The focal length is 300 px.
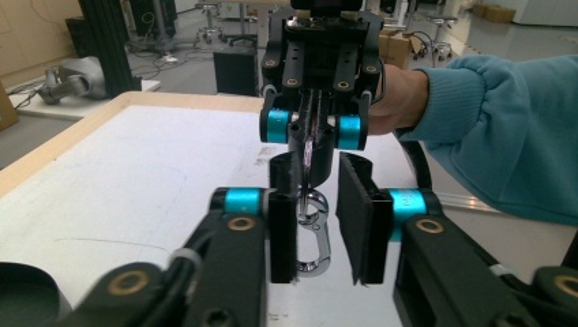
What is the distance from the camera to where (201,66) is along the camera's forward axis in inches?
116.09

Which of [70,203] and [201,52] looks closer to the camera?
[70,203]

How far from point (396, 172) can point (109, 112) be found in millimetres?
548

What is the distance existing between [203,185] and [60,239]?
0.509ft

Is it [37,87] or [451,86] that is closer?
[451,86]

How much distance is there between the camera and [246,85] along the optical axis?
212.3 cm

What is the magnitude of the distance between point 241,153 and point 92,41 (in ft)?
3.745

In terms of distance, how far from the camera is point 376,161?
434mm

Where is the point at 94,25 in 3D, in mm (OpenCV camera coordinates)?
(-756, -537, 1139)

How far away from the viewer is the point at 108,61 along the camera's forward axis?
1.222m

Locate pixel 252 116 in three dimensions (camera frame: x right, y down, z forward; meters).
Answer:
(-0.067, -0.087, 0.547)

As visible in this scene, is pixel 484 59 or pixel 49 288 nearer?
pixel 49 288

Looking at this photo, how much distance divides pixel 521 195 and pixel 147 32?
3875 mm

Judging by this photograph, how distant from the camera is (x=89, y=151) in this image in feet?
1.427

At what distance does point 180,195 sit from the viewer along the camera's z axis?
0.360 metres

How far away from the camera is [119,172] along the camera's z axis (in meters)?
0.396

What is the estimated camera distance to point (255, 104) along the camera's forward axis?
0.626m

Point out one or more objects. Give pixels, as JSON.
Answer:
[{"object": "silver carabiner", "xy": [314, 236]}]
